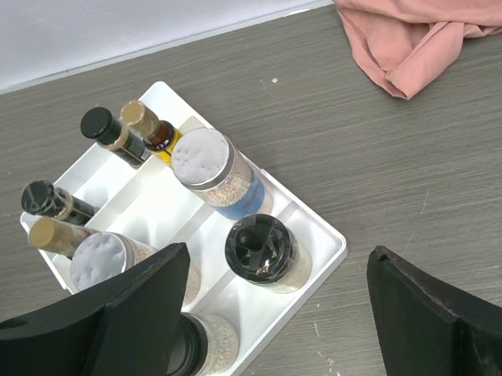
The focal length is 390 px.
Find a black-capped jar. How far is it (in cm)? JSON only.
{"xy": [266, 255], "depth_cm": 33.9}
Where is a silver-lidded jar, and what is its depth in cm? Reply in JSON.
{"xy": [214, 172], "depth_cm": 33.5}
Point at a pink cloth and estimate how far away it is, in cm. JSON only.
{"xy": [408, 23], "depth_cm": 47.4}
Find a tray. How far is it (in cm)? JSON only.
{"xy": [151, 210], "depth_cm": 51.2}
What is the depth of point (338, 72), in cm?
51.2
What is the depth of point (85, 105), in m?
0.600
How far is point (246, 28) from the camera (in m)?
0.571
